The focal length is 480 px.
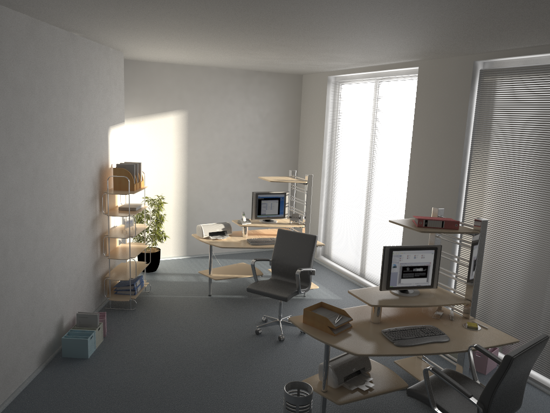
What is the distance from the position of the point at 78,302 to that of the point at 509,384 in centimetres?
407

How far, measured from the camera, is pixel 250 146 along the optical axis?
7.83m

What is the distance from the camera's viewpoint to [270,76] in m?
7.75

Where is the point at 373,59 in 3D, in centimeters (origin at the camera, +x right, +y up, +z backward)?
(115, 171, -556)

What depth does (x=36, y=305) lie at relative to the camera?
4146mm

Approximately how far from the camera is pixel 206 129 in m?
7.46

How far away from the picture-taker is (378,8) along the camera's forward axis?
301 cm

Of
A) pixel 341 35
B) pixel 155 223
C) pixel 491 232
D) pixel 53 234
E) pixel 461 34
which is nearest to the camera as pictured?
pixel 461 34

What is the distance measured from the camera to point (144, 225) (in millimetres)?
5984

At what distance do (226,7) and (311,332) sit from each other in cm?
236

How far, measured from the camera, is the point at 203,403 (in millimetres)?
3853

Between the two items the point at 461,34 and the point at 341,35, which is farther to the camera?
the point at 341,35

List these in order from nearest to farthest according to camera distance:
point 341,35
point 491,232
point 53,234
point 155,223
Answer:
point 341,35, point 53,234, point 491,232, point 155,223

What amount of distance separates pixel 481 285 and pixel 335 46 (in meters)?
2.84

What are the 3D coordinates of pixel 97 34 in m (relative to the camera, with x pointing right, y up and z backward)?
(-1.71, 1.65, -4.61)

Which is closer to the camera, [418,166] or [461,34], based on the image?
[461,34]

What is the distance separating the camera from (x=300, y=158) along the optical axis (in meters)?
8.18

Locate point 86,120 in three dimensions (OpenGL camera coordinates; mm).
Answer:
(-1968, 898, -4976)

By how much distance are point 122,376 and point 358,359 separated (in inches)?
81.3

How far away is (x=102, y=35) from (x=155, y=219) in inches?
116

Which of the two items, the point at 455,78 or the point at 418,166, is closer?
the point at 455,78

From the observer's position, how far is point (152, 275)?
681 centimetres

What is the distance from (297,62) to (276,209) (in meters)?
1.93
